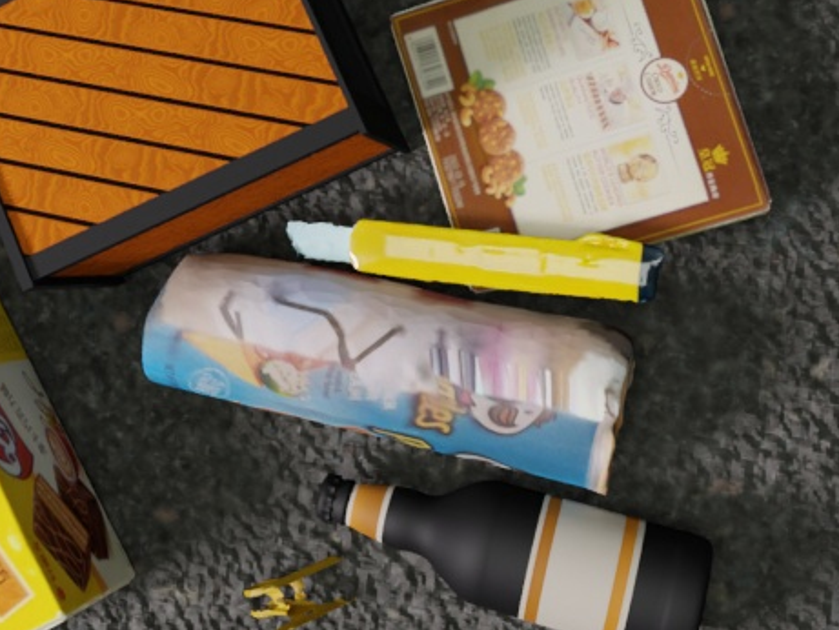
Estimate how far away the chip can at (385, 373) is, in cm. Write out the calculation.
Opposite edges: (153, 302), (623, 417)
Actual size across the line of sight ~ 23.4 cm
Size in pixels = sqrt((623 - 153)**2 + (417 - 302)**2) = 484 px
Focal length ~ 1670 px
Distance = focal length * actual size / size in pixels = 1670 * 23.4 / 484 = 80.7 cm
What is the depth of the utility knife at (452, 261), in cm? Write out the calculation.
Opposite edges: (289, 242), (656, 271)
Actual size across the line of sight ~ 17.4 cm
Size in pixels = sqrt((656 - 289)**2 + (271 - 242)**2) = 368 px
Distance = focal length * actual size / size in pixels = 1670 * 17.4 / 368 = 79.0 cm
